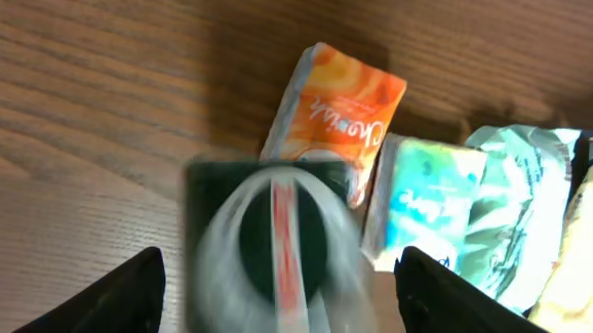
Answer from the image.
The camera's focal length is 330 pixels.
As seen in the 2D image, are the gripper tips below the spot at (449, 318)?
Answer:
no
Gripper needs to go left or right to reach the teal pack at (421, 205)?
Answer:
right
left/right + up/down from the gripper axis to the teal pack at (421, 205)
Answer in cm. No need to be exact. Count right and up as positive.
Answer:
7, -3
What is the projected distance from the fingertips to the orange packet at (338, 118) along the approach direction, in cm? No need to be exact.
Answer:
8
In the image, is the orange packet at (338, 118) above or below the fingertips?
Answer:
above
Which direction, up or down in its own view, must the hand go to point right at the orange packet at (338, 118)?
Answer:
up
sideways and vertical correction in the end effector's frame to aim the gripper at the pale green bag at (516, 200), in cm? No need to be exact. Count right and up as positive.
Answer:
13, -3
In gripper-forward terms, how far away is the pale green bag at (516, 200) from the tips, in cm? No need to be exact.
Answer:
8
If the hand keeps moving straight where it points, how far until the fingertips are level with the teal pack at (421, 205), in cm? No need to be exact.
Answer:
7
